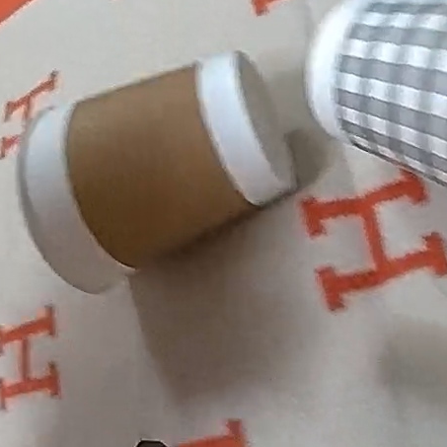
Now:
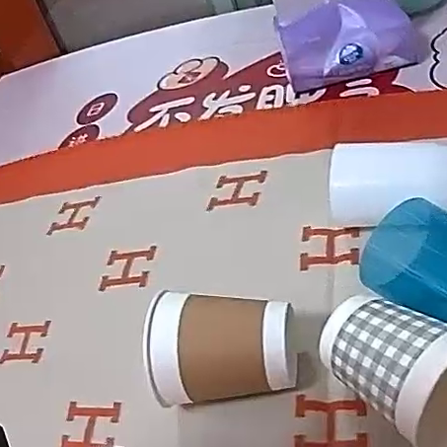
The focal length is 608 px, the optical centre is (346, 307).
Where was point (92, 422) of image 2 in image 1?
[25, 347]
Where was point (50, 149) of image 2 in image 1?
out of view
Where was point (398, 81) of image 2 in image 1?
out of view
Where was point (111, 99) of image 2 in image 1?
out of view
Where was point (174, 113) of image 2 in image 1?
out of view
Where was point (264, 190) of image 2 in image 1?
out of view
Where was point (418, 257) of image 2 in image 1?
out of view
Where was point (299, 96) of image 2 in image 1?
out of view
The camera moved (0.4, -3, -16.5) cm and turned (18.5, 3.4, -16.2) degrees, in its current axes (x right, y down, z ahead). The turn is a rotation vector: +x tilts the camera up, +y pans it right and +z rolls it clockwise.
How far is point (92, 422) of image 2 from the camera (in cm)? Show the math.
In image 1: (25, 347)
Lens distortion: too large to triangulate
Depth ≈ 40.6 cm
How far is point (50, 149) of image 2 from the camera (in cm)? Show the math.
In image 1: out of view, so can't triangulate
Depth ≈ 65.7 cm
